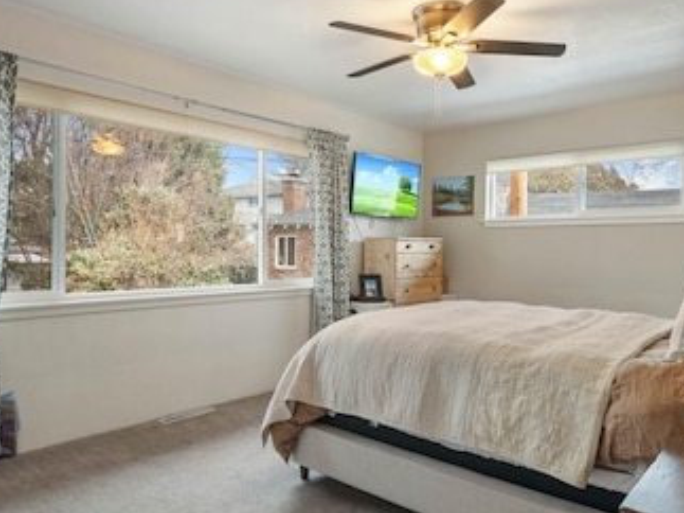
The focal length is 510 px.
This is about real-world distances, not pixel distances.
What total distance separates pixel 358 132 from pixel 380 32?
256 centimetres

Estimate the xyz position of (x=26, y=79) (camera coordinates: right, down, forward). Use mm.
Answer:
(-1763, -998, 3027)

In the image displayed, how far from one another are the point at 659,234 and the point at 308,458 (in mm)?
3433

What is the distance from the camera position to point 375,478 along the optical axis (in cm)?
229

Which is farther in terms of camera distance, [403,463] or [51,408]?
[51,408]

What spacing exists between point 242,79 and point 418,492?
10.5 ft

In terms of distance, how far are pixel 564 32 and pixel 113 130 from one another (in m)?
2.93

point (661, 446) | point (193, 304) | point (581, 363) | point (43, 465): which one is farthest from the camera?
point (193, 304)

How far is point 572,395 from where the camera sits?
176cm

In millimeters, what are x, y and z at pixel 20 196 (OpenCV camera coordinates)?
(-1878, -354, 3163)

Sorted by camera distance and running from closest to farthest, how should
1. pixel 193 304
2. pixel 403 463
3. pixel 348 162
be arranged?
pixel 403 463
pixel 193 304
pixel 348 162

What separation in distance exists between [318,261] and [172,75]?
1.85 metres

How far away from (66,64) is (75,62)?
2.1 inches

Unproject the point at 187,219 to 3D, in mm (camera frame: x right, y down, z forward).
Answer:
(-1133, -275, 3928)

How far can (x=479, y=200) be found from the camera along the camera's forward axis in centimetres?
528

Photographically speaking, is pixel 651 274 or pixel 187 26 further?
pixel 651 274

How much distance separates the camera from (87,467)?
9.44ft

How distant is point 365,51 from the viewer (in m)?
3.42

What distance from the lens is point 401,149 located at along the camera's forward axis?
214 inches

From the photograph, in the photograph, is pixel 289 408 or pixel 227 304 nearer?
pixel 289 408

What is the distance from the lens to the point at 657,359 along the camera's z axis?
1.81 metres

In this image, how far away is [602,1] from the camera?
102 inches

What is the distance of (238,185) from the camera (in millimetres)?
4214
